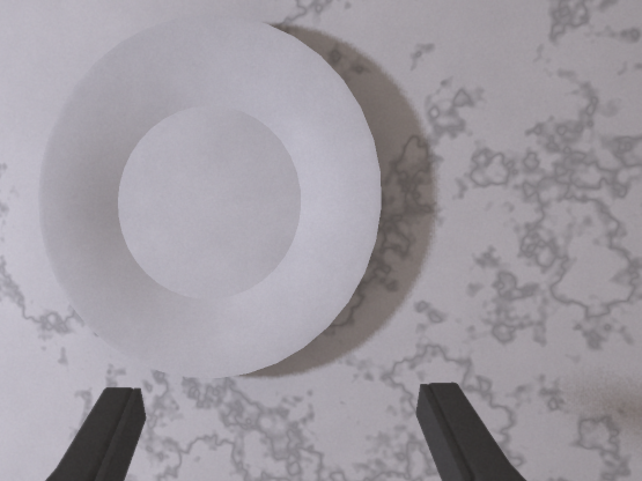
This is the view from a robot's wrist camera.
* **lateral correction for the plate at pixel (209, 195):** Left.
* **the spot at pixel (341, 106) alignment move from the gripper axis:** Right: 28 mm and up: 70 mm.
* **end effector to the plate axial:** 118 mm.
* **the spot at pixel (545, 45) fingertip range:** 190 mm.
